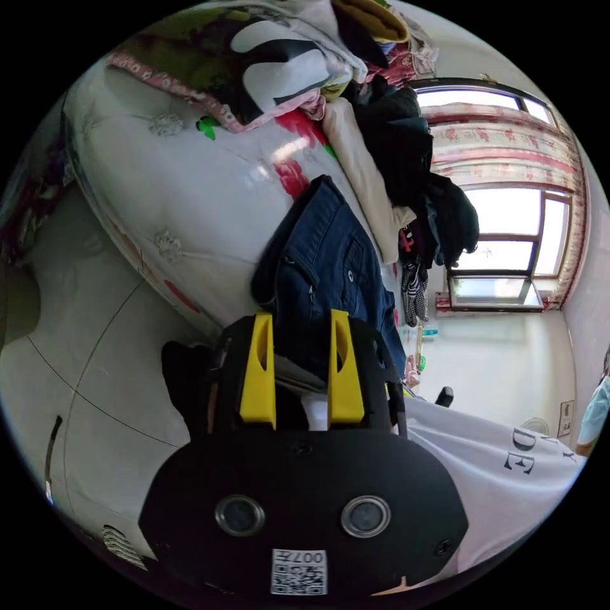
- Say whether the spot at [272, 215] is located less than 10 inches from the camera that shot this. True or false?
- True.
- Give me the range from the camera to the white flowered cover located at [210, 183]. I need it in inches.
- I'd estimate 4.4 inches.
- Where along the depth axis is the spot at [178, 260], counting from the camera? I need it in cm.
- It's about 11.8 centimetres away.
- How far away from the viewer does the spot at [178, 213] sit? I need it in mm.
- The spot at [178, 213] sits about 104 millimetres away.
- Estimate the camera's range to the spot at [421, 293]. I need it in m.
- Somewhere near 0.778 metres.
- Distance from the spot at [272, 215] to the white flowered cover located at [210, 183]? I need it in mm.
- The distance is about 70 millimetres.
